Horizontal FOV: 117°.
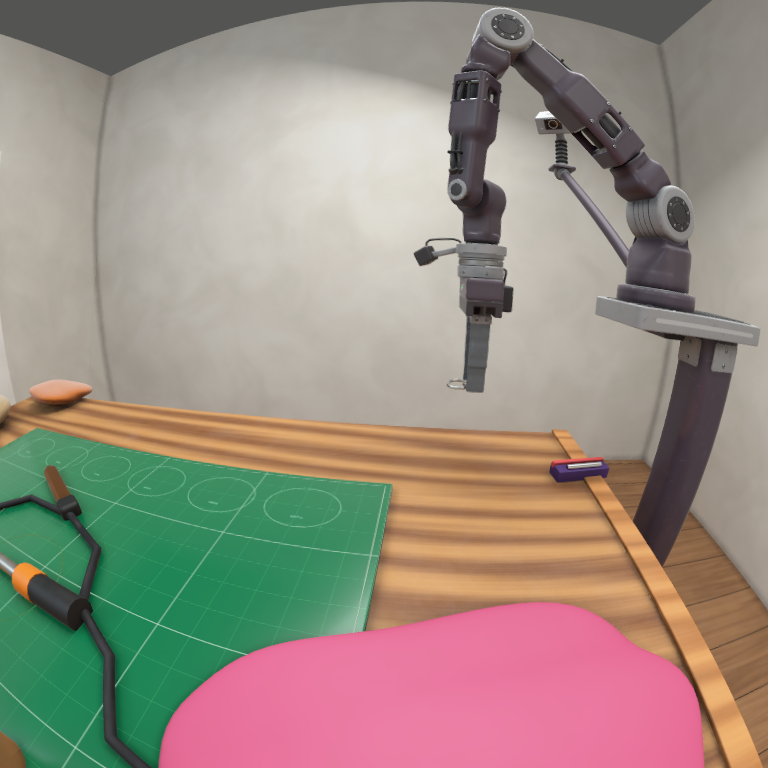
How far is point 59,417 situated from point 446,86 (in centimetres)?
205.1

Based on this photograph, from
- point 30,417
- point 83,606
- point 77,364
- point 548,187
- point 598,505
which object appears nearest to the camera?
point 83,606

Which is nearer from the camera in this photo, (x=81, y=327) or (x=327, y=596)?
(x=327, y=596)

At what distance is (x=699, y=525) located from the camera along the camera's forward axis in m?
1.258

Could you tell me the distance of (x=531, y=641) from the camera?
0.214 m

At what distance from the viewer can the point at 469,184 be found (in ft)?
1.320

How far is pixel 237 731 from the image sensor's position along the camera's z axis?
0.464 feet

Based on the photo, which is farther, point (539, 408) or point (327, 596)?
point (539, 408)

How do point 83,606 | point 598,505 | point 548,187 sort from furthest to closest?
point 548,187
point 598,505
point 83,606

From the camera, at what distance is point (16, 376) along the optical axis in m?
1.390

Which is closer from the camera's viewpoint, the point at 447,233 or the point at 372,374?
the point at 447,233

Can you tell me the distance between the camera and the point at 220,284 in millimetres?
1901

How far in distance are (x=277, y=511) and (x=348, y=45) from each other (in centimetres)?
219.5

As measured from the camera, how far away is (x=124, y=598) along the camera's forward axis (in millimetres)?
237

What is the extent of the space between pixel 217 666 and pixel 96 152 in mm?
2948

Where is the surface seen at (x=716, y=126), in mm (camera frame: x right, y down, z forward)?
(1582, -1225, 975)

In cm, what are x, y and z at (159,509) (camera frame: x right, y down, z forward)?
(-26.2, 14.6, 36.8)

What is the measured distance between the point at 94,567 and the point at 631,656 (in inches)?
18.24

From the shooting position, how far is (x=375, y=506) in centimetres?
40.7

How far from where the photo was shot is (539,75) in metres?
0.338

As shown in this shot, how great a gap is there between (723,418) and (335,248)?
6.714 ft

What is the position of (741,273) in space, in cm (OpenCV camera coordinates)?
(155.5, -48.1, 105.9)

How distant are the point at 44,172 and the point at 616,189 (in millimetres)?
2687
